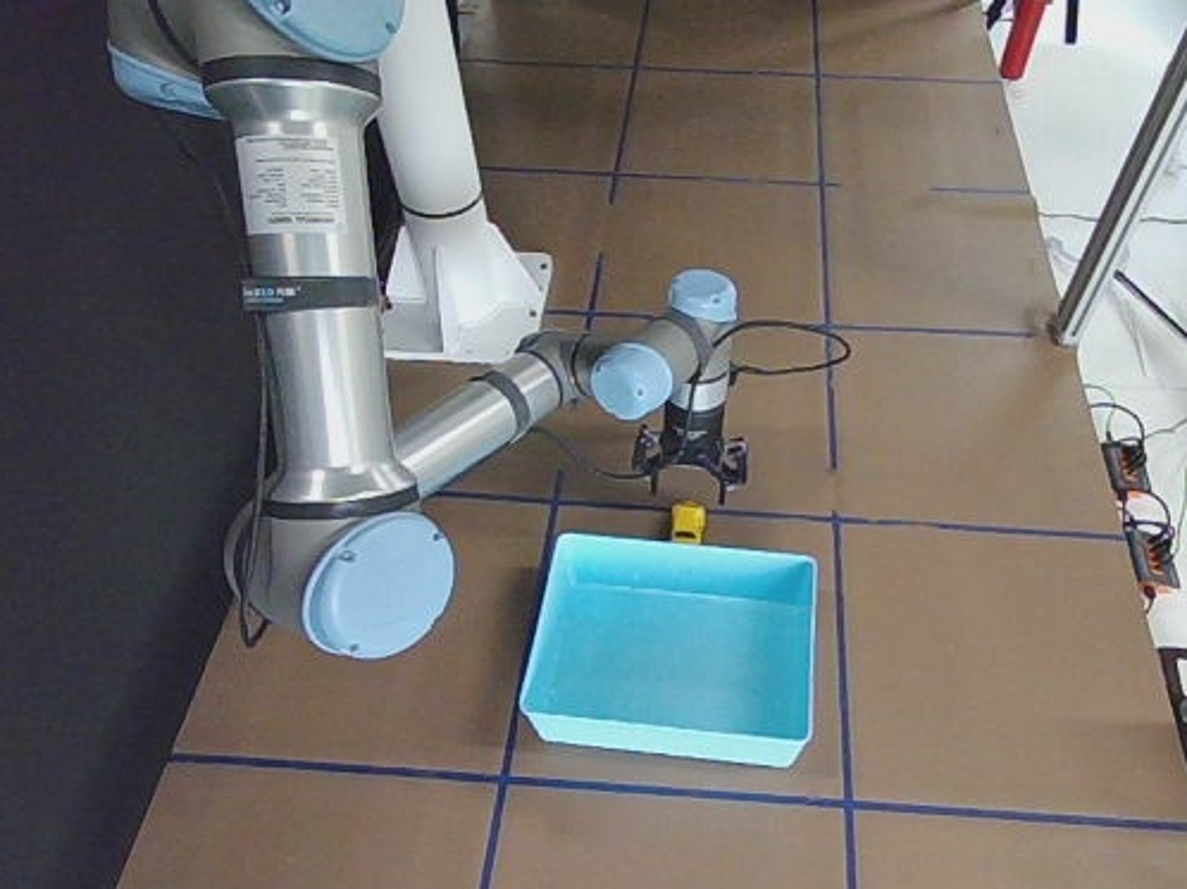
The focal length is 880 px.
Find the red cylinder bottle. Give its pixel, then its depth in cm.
(1030, 13), 201.8 cm
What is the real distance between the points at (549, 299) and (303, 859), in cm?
94.4
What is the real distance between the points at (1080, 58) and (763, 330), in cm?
140.4
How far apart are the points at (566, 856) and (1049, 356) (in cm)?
106.8
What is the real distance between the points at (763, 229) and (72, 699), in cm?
129.1
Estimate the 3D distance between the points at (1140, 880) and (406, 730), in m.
0.848
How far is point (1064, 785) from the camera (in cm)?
102.0
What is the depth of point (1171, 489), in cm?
138.9
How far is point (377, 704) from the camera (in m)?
1.078
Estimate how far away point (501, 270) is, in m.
1.417
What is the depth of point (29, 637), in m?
0.921
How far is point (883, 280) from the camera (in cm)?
153.5
